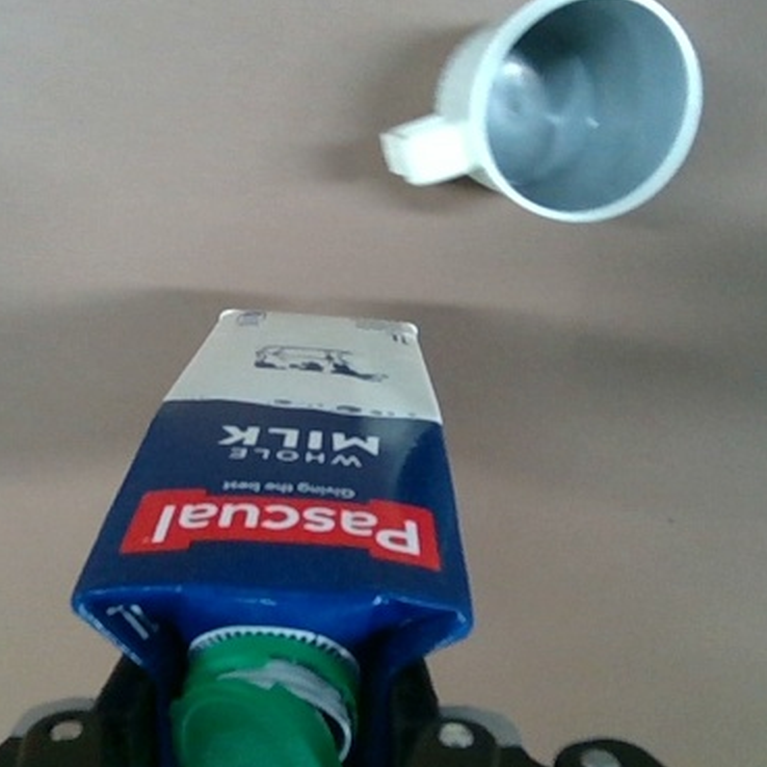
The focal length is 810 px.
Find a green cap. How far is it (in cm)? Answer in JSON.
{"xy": [254, 747], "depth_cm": 12.7}
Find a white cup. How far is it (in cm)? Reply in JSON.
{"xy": [568, 102], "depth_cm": 37.8}
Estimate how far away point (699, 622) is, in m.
0.48
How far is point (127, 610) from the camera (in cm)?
13.6
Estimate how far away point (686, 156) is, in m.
0.39
